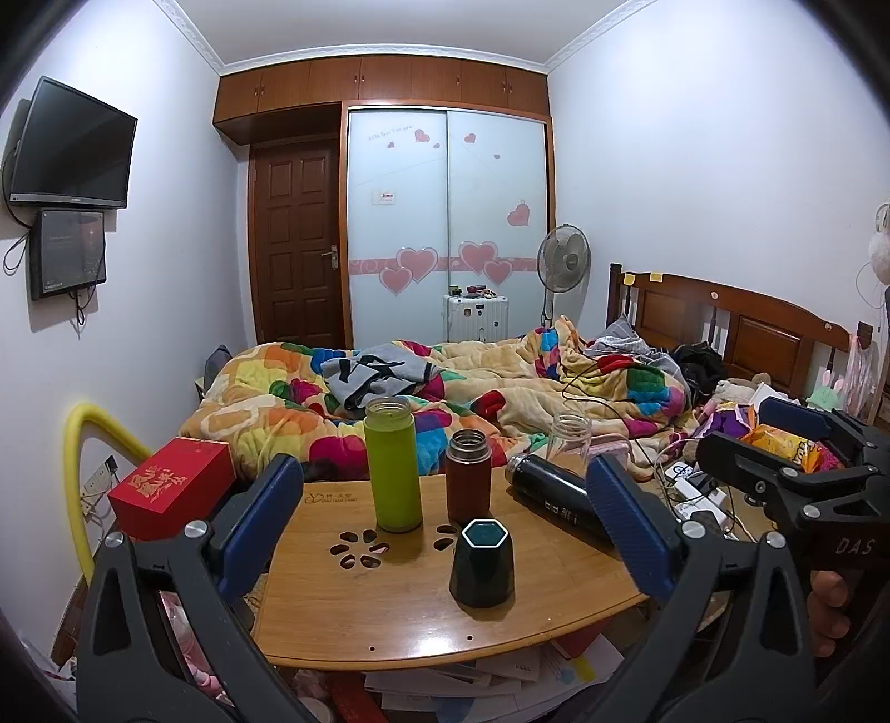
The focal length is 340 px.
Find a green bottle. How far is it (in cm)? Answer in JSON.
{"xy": [390, 442], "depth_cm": 38.5}
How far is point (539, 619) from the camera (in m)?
0.277
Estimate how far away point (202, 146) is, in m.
1.571
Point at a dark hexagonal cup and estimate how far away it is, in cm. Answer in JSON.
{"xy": [483, 550], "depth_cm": 29.2}
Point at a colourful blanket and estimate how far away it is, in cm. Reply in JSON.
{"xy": [270, 402], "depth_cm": 80.8}
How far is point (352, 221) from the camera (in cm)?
219.3
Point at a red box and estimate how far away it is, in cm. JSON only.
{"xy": [181, 483], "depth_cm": 44.4}
